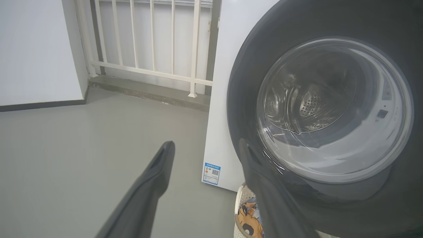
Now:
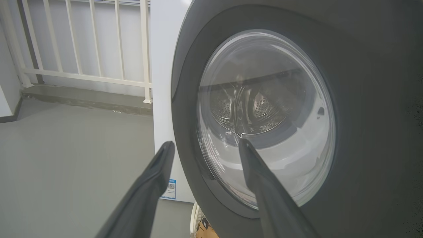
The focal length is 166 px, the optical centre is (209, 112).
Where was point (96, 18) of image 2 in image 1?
[154, 17]
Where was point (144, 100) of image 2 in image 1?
[189, 94]
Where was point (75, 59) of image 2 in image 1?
[134, 55]
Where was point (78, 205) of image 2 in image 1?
[136, 178]
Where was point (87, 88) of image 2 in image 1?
[141, 80]
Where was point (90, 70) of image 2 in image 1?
[145, 65]
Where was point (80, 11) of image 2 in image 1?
[141, 11]
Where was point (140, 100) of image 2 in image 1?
[186, 94]
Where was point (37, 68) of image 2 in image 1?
[102, 61]
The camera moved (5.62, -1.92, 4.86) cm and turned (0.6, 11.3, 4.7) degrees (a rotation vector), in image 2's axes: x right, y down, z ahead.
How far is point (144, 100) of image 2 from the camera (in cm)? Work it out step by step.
Match in image 1: (189, 94)
Lens distortion: small
Without the rotation = (189, 94) rotated by (-0.6, -11.3, -4.7) degrees = (153, 98)
Shift in x = 153 - 144 = 9 px, too small to triangulate
Depth by eye ≈ 136.2 cm
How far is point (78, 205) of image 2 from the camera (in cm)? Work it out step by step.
Match in image 1: (136, 178)
Lens distortion: too large to triangulate
Depth by eye ≈ 58.1 cm
